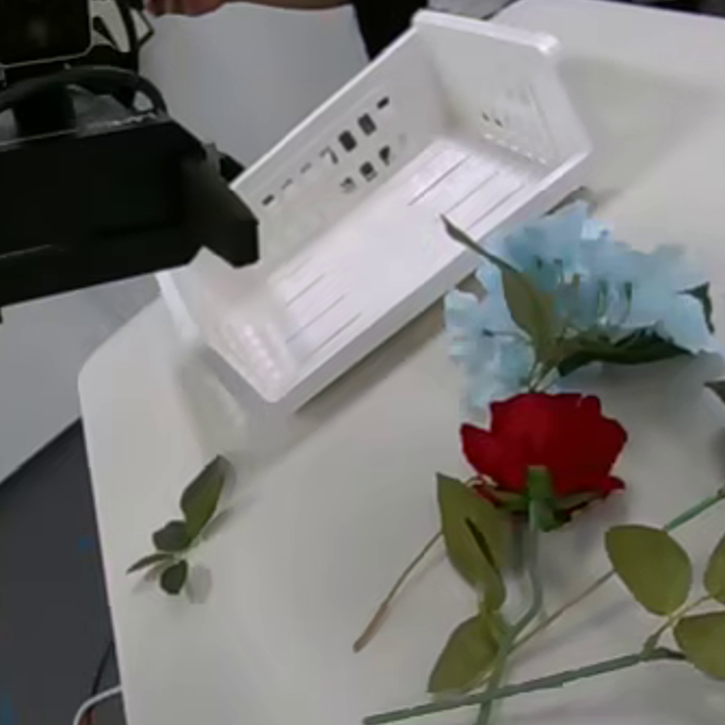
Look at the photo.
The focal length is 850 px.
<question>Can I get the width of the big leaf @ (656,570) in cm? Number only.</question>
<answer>3.0</answer>
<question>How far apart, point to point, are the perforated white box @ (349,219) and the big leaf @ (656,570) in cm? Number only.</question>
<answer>60.3</answer>
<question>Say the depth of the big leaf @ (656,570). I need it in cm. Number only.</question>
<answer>39.3</answer>
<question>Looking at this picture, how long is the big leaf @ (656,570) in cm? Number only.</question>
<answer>4.3</answer>
